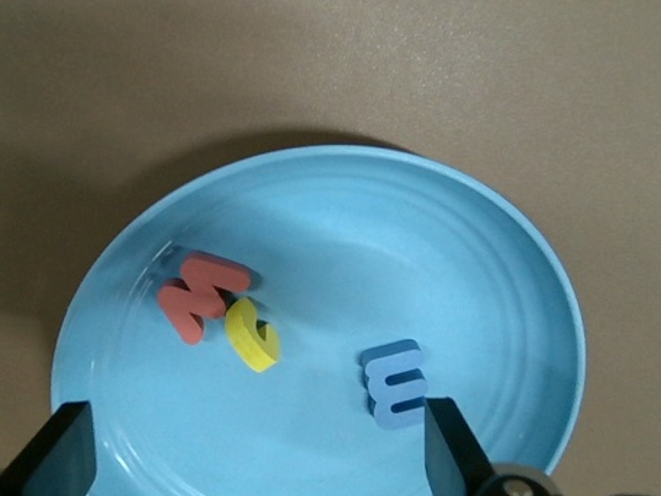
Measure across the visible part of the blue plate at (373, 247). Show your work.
Actual size ≈ 18.5 cm
Edge pixels: (57, 347), (583, 347)
Size in pixels = 583 - 57 = 526 px
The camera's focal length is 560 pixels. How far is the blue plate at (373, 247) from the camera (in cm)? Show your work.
Distance = focal length · actual size / size in pixels = 560 · 18.5 / 526 = 19.7 cm
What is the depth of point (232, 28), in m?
0.19
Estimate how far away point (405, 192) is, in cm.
19.8
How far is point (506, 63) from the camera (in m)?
0.20
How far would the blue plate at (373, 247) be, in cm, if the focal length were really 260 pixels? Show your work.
Distance = focal length · actual size / size in pixels = 260 · 18.5 / 526 = 9.1 cm
